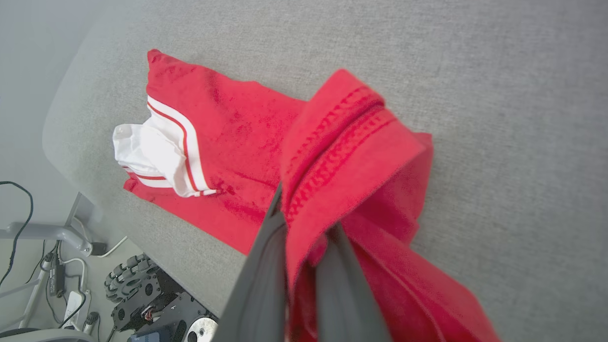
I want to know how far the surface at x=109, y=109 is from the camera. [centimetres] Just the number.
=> 36
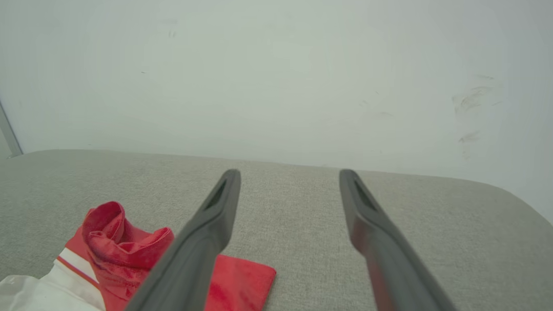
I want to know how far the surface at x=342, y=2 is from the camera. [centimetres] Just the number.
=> 55
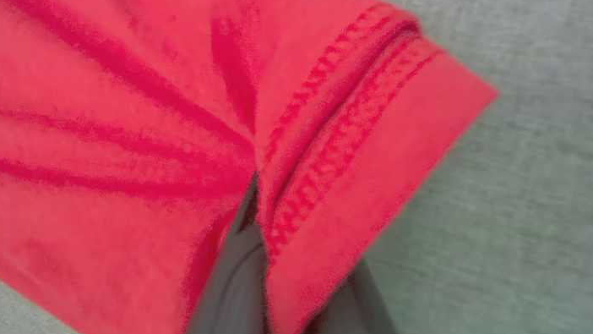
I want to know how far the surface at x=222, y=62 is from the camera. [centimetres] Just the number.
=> 11
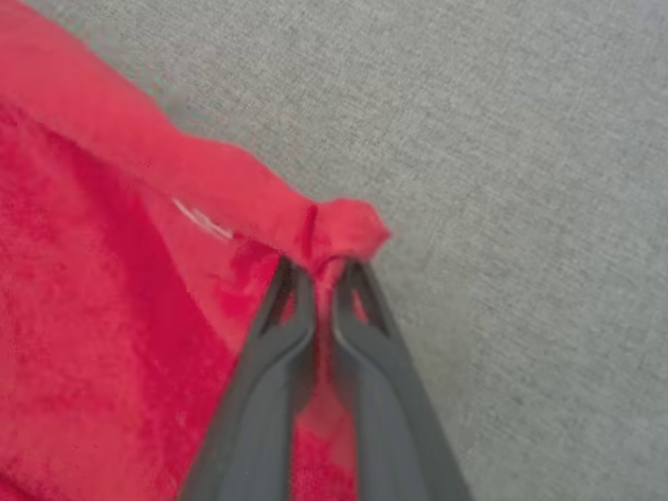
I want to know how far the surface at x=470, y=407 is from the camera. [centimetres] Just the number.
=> 16
